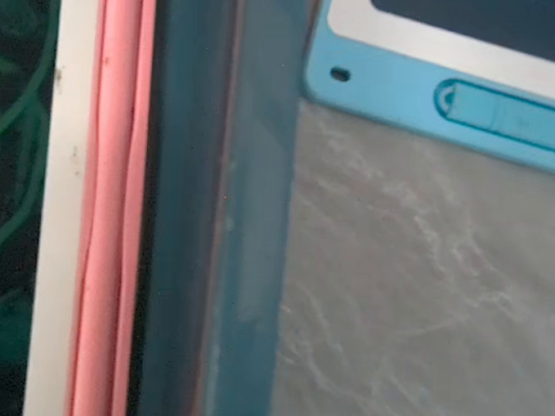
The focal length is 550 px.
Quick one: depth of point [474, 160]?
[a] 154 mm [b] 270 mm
[a]
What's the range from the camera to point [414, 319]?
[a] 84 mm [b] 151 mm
[b]
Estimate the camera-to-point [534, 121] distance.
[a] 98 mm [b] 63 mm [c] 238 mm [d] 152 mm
[d]
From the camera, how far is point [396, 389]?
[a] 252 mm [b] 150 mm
[b]
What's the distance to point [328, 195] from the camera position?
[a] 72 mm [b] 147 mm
[b]
